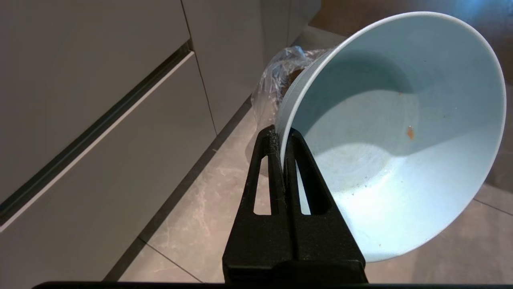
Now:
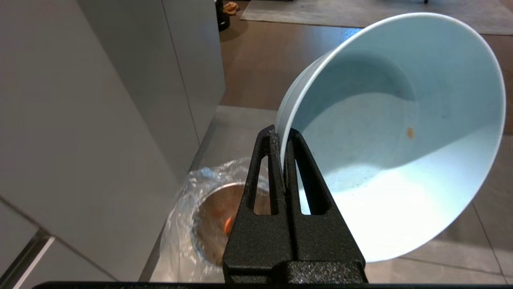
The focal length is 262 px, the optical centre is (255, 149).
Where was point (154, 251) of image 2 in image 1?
[231, 123]
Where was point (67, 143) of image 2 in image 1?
out of view
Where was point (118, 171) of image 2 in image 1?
[235, 30]
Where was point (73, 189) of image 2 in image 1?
[211, 24]
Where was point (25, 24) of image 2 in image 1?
out of view
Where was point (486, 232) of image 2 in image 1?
out of view
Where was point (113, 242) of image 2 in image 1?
[218, 85]
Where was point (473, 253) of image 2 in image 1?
out of view
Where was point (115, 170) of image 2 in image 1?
[234, 28]
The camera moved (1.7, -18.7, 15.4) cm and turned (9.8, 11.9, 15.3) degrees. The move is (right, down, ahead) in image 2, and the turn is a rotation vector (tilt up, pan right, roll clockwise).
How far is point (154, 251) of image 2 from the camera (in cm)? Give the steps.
Same point in image 1: (231, 123)
Lens distortion: small
With the camera's turn undone = (231, 123) rotated by (-9.8, -11.9, -15.3) degrees = (174, 182)
Disparity in y = 182 − 251 = -69 px
Pixels from centre = 182 − 149 = 33 px
Depth = (focal length × move down − pixels from centre × move ahead) / disparity = (262 × (-18.7) − 33 × 15.4) / (-69) = (-4899.4 − 508.2) / (-69) = -5407.6 / (-69) = 78.4 cm
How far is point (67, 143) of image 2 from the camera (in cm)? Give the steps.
Same point in image 1: out of view, so can't triangulate
Estimated depth ≈ 38.6 cm
